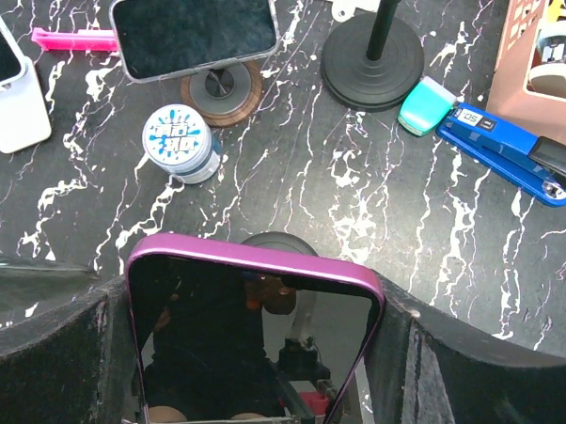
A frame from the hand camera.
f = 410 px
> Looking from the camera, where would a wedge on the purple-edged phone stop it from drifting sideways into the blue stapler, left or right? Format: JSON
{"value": "right"}
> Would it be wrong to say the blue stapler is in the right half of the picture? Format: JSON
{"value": "no"}
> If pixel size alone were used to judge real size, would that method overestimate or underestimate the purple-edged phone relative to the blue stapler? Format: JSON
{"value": "overestimate"}
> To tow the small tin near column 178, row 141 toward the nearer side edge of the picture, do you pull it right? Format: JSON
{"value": "no"}
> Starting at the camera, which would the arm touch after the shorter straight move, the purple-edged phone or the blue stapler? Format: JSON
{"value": "the purple-edged phone"}
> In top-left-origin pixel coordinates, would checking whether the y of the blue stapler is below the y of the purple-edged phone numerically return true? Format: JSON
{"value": "yes"}
